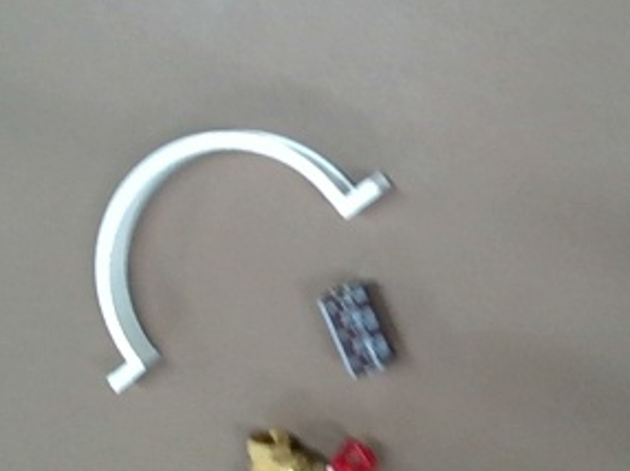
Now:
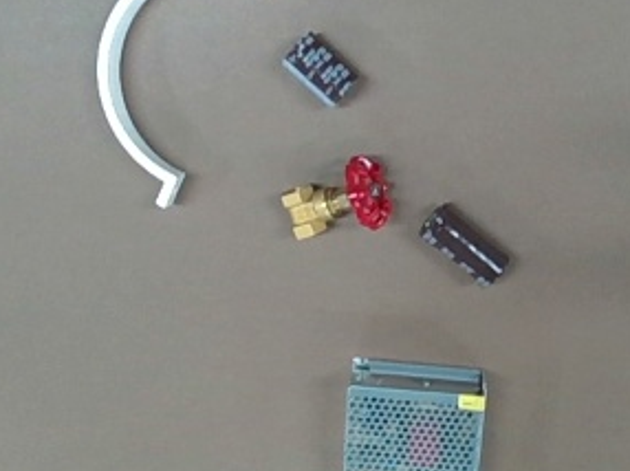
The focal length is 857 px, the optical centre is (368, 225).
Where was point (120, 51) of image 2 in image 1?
[147, 197]
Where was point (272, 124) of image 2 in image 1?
[278, 350]
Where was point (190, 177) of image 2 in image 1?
[163, 361]
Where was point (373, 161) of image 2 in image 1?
[371, 452]
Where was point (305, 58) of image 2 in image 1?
[344, 315]
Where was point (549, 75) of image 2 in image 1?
[613, 450]
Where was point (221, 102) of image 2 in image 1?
[233, 300]
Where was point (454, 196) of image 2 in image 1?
out of view
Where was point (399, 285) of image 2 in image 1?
out of view
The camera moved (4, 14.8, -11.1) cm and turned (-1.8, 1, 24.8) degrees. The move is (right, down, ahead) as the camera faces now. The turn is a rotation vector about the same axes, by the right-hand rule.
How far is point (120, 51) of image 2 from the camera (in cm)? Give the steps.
Same point in image 1: (147, 197)
Lens distortion: small
Corrected for the turn = (147, 197) rotated by (1.8, -1, -24.8) degrees = (134, 270)
Parallax in y = 270 - 51 = 219 px
Pixels from centre = 270 - 225 = 45 px
Depth = (focal length × move down - pixels from centre × move ahead) / parallax = (857 × 14.8 - 45 × (-11.1)) / 219 = (12683.6 - (-499.5)) / 219 = 13183.1 / 219 = 60.2 cm
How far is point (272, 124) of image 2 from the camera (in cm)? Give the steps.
Same point in image 1: (278, 350)
Lens distortion: small
Corrected for the turn = (278, 350) rotated by (1.8, -1, -24.8) degrees = (319, 353)
Parallax in y = 353 - 124 = 229 px
Pixels from centre = 353 - 225 = 128 px
Depth = (focal length × move down - pixels from centre × move ahead) / parallax = (857 × 14.8 - 128 × (-11.1)) / 229 = (12683.6 - (-1420.8)) / 229 = 14104.4 / 229 = 61.6 cm
